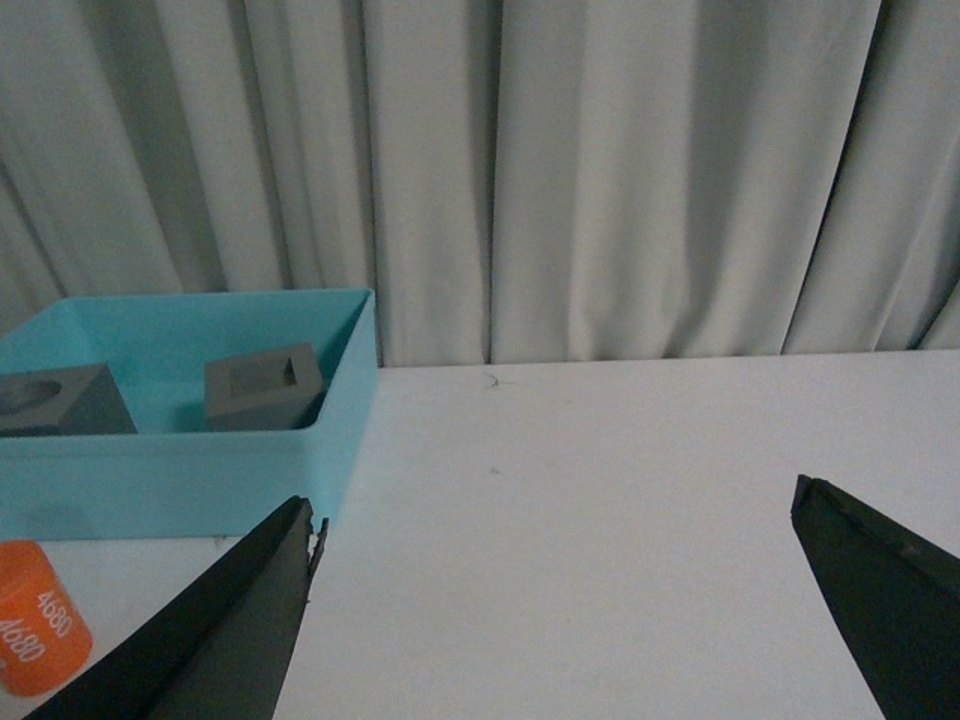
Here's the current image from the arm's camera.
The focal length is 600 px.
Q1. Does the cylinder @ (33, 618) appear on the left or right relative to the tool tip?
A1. left

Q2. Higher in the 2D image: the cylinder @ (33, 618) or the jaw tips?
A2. The jaw tips.

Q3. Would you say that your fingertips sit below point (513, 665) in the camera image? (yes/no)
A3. No.

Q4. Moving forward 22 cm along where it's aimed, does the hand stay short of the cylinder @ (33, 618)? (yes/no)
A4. No.

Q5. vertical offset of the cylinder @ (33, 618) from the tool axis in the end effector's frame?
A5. Down: 21.2 cm.

